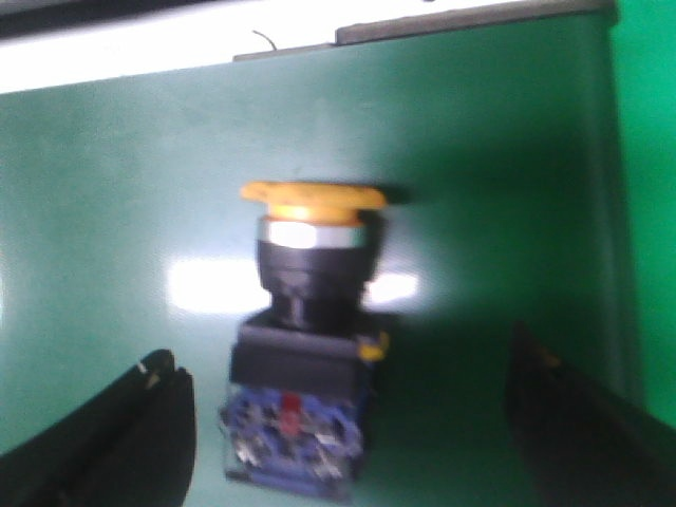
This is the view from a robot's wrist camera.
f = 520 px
1. Determine whether point <105, 163> or point <607, 369> is closer to the camera.
That would be point <607, 369>.
2. At what distance from the camera does point <413, 448> appear?
Looks like 15.3 cm.
3. Depth to point <62, 80>, please.
Roughly 17.3 cm.
4. What's the distance from my viewpoint to point <205, 75>?
Depth: 16.2 cm.
